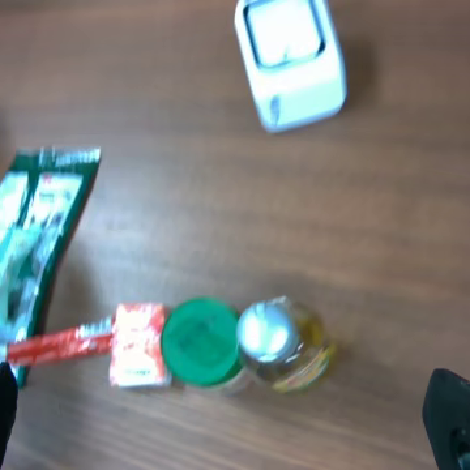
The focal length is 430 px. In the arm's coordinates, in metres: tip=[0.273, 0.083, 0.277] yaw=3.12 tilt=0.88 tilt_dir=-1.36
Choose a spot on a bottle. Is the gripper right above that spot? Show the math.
Bottle: at (286, 347)
Spot straight below the gripper: (314, 413)
Offset right in the image ≈ -0.001 m
Offset up in the image ≈ 0.029 m
Image right, in the arm's axes = (cos(yaw), sin(yaw)) = (cos(3.12), sin(3.12)) = (-1.000, 0.022)
Image up, in the arm's axes = (-sin(yaw), cos(yaw)) = (-0.022, -1.000)
Move = offset right · image right + offset up · image up = -0.001 · (-1.000, 0.022) + 0.029 · (-0.022, -1.000) = (0.000, -0.029) m
New position = tip + move = (0.273, 0.083) + (0.000, -0.029) = (0.273, 0.054) m
Length of the move = √(0.000² + (-0.029)²) = 0.029 m
Lined up (within 0.02 m)? 0.029 ≥ 0.02, so no
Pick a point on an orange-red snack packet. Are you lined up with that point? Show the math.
Orange-red snack packet: at (139, 367)
Spot straight below the gripper: (314, 413)
Offset right in the image ≈ -0.152 m
Offset up in the image ≈ 0.038 m
Image right, in the arm's axes = (cos(yaw), sin(yaw)) = (cos(3.12), sin(3.12)) = (-1.000, 0.022)
Image up, in the arm's axes = (-sin(yaw), cos(yaw)) = (-0.022, -1.000)
Move = offset right · image right + offset up · image up = -0.152 · (-1.000, 0.022) + 0.038 · (-0.022, -1.000) = (0.151, -0.041) m
New position = tip + move = (0.273, 0.083) + (0.151, -0.041) = (0.424, 0.042) m
Length of the move = √(0.151² + (-0.041)²) = 0.156 m
Lined up (within 0.02 m)? 0.156 ≥ 0.02, so no
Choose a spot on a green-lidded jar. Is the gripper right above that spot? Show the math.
Green-lidded jar: at (200, 345)
Spot straight below the gripper: (314, 413)
Offset right in the image ≈ -0.074 m
Offset up in the image ≈ 0.045 m
Image right, in the arm's axes = (cos(yaw), sin(yaw)) = (cos(3.12), sin(3.12)) = (-1.000, 0.022)
Image up, in the arm's axes = (-sin(yaw), cos(yaw)) = (-0.022, -1.000)
Move = offset right · image right + offset up · image up = -0.074 · (-1.000, 0.022) + 0.045 · (-0.022, -1.000) = (0.073, -0.047) m
New position = tip + move = (0.273, 0.083) + (0.073, -0.047) = (0.346, 0.036) m
Length of the move = √(0.073² + (-0.047)²) = 0.087 m
Lined up (within 0.02 m)? 0.087 ≥ 0.02, so no
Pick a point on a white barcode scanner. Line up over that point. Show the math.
White barcode scanner: at (293, 58)
Spot straight below the gripper: (314, 413)
Offset right in the image ≈ 0.011 m (measured in the arm's xy plane; from this camera angle, the point appears left of the landing spot)
Offset up in the image ≈ 0.326 m
Image right, in the arm's axes = (cos(yaw), sin(yaw)) = (cos(3.12), sin(3.12)) = (-1.000, 0.022)
Image up, in the arm's axes = (-sin(yaw), cos(yaw)) = (-0.022, -1.000)
Move = offset right · image right + offset up · image up = 0.011 · (-1.000, 0.022) + 0.326 · (-0.022, -1.000) = (-0.018, -0.326) m
New position = tip + move = (0.273, 0.083) + (-0.018, -0.326) = (0.255, -0.243) m
Length of the move = √((-0.018)² + (-0.326)²) = 0.326 m
Already lined up (within 0.02 m)? 0.326 ≥ 0.02, so no
